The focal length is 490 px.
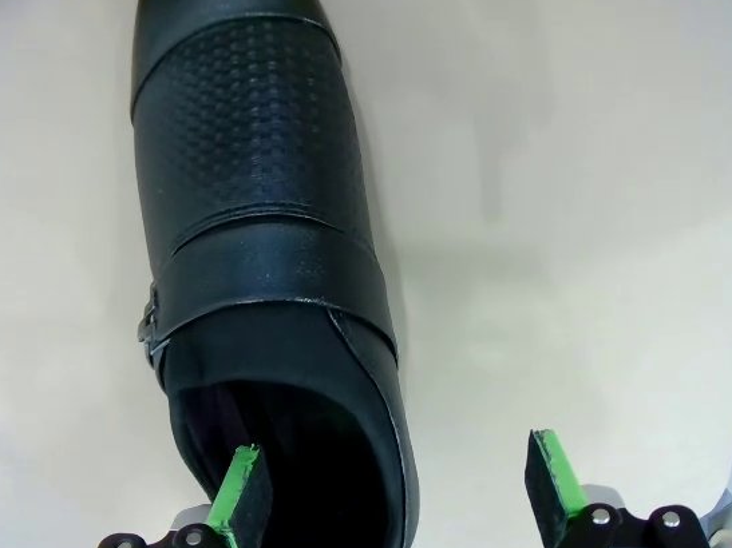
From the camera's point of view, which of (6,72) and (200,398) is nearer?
(200,398)

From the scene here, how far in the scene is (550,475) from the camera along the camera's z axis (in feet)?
0.34

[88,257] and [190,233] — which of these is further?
[88,257]

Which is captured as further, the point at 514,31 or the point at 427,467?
the point at 427,467

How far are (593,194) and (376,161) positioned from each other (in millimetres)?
84

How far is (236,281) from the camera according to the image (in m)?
0.10

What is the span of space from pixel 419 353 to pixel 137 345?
5.06 inches

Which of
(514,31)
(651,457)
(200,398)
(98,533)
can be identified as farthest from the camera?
(98,533)

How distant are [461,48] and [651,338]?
141mm

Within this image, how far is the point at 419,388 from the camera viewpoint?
0.654ft

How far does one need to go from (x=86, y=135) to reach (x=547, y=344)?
217mm

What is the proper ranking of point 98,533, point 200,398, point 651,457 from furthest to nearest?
1. point 98,533
2. point 651,457
3. point 200,398

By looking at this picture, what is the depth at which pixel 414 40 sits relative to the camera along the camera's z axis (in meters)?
0.17

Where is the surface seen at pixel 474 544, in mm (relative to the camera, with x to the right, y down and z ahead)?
(57, 137, 218)

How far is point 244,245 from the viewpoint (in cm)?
10.7

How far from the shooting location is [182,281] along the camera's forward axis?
10.8 centimetres

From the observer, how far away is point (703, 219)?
169 millimetres

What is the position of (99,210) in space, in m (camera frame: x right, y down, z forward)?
(-0.118, -0.030, 0.194)

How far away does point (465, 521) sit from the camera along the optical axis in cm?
21.5

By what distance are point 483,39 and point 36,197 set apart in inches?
8.22

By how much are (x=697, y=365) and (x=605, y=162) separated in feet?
0.34

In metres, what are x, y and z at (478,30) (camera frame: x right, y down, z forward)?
(0.042, -0.090, 0.163)

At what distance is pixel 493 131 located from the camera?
0.563 ft
